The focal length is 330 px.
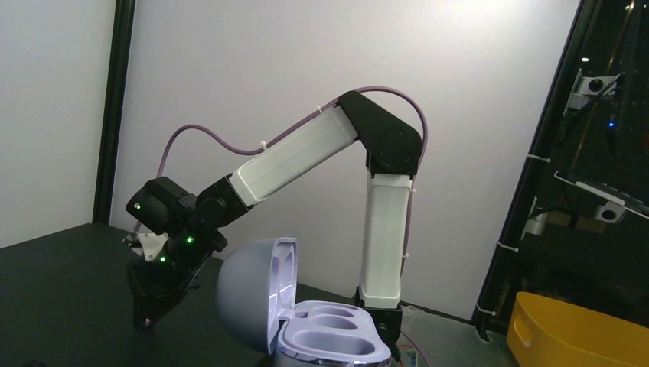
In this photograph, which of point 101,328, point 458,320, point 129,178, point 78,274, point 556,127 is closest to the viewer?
point 101,328

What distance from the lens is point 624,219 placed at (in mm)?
710

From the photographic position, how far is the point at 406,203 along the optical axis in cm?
43.6

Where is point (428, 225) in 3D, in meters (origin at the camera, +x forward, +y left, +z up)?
(0.763, -0.233, -0.090)

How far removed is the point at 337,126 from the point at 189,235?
24.9 cm

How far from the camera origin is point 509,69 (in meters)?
0.686

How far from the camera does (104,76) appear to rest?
79.6 centimetres

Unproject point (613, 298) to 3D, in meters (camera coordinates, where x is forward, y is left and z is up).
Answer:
(0.732, -0.636, -0.250)

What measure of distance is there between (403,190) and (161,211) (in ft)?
1.071

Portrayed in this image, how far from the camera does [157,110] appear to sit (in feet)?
2.700

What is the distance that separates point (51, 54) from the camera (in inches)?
26.08

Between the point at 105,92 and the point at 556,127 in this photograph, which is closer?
the point at 556,127

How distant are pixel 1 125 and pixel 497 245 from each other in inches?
40.27

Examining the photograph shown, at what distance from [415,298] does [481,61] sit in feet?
1.806

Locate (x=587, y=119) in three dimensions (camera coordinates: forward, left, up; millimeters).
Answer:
(651, -514, 132)

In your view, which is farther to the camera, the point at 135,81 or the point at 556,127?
the point at 135,81

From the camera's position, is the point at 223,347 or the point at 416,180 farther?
the point at 416,180

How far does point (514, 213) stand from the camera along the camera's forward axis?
0.716 meters

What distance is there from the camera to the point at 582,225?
0.716 meters

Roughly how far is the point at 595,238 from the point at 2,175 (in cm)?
121.8

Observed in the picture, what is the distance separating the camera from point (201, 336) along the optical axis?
54.1cm

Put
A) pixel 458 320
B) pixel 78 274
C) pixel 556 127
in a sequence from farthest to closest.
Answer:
pixel 458 320 → pixel 556 127 → pixel 78 274

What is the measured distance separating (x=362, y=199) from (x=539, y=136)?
393mm
